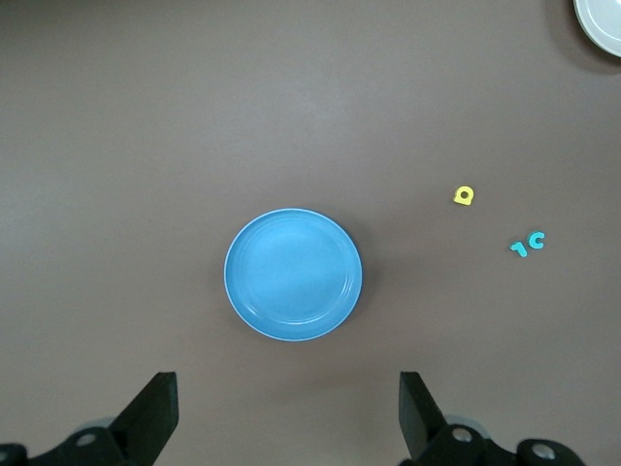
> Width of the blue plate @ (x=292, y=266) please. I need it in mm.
approximately 197 mm
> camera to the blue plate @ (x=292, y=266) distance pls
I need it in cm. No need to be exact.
approximately 56 cm
